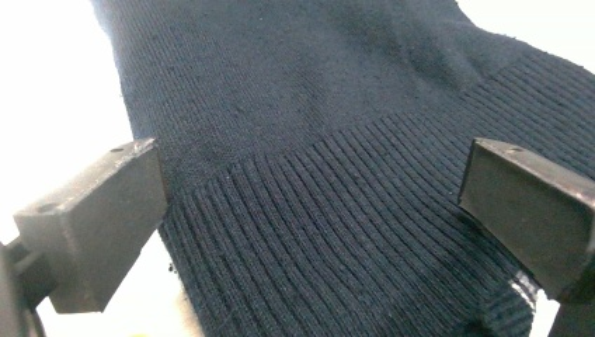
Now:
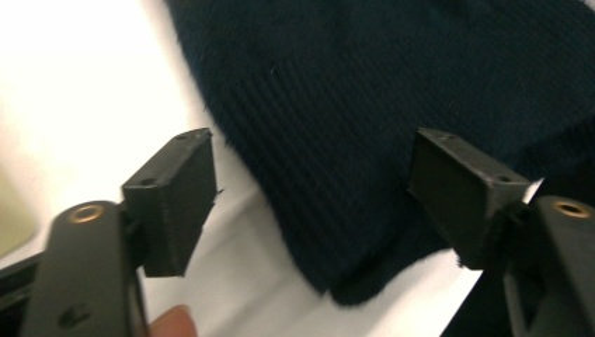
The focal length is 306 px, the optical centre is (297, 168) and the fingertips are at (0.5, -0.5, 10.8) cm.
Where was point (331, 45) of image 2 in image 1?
[305, 134]
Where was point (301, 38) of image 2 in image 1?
[267, 130]
